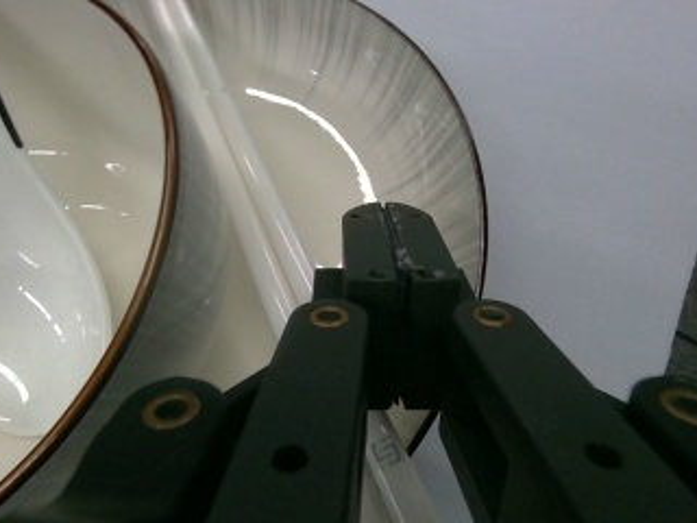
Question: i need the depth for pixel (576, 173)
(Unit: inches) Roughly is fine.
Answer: 6 inches

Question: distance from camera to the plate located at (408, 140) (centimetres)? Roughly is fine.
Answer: 14 centimetres

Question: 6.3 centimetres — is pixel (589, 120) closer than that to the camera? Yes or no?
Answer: no

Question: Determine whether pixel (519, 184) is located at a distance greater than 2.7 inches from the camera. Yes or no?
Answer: yes

